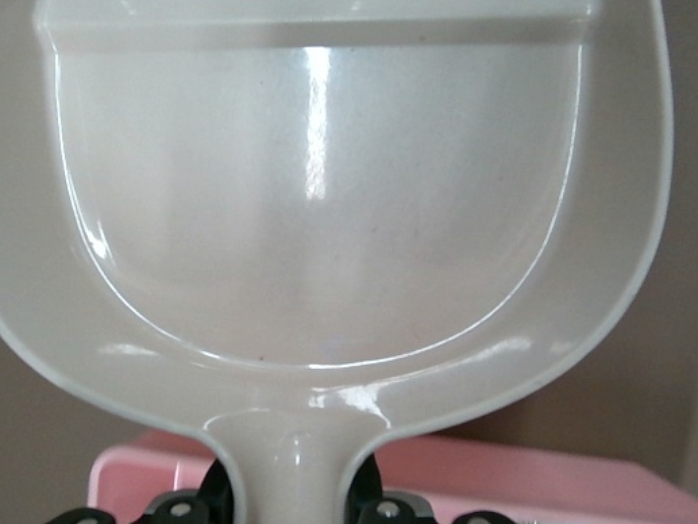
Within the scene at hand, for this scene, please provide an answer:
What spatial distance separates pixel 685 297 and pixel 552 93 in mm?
199

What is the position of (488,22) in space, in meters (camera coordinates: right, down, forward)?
(0.052, -0.089, 0.202)

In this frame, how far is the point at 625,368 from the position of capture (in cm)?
32.9

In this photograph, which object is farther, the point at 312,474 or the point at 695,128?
the point at 695,128

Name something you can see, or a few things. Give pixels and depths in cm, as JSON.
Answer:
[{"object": "short stem handle", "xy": [289, 521], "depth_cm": 12.8}]

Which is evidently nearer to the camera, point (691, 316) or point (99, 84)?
point (99, 84)

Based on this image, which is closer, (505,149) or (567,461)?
(505,149)

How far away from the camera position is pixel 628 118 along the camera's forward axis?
0.192m

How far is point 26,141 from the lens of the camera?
0.624 feet

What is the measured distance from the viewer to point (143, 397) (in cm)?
14.7

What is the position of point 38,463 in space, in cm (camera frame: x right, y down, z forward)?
(-20.6, 13.4, 33.0)

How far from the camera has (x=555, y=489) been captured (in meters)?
0.258

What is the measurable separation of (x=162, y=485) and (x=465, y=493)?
17.7cm

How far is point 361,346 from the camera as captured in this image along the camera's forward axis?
19.3 cm

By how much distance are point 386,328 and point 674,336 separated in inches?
9.11

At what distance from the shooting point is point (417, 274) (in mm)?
200

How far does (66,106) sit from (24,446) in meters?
0.245

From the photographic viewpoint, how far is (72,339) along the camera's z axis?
158 millimetres
